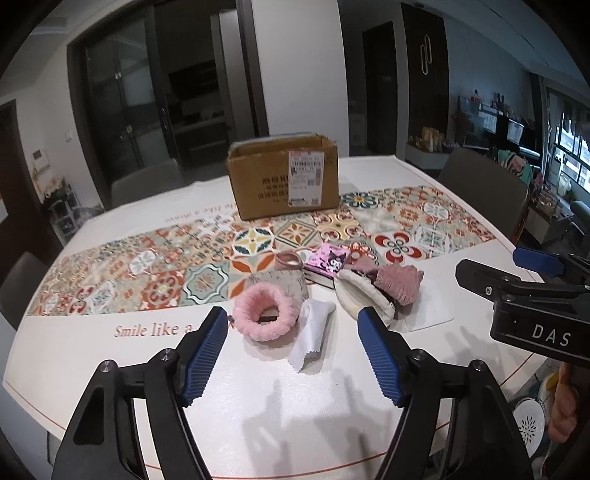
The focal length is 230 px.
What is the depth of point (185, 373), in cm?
6.8
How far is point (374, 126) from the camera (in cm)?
297.1
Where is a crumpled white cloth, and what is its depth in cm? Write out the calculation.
Pixel: (312, 332)
Endpoints: (298, 331), (323, 340)
Size in the image = √((323 − 298)² + (340 − 331)²) = 27 px
Actual size ≈ 3.0 cm
Depth = focal length × actual size / size in the image = 230 × 3.0 / 27 = 25.6 cm
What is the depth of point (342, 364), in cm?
24.5
